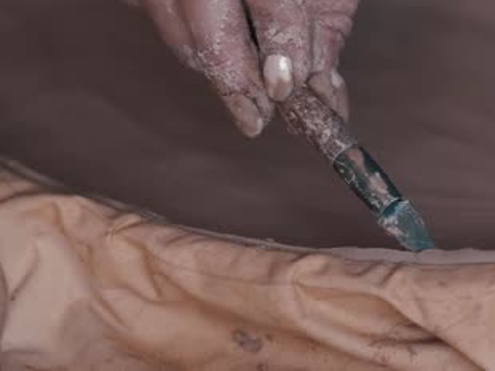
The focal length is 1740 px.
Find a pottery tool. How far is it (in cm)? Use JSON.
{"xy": [356, 168], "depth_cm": 70.5}
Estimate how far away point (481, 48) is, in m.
0.89
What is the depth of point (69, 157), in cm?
77.1
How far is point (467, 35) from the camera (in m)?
0.91
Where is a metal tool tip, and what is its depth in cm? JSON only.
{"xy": [406, 226], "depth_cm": 69.6}
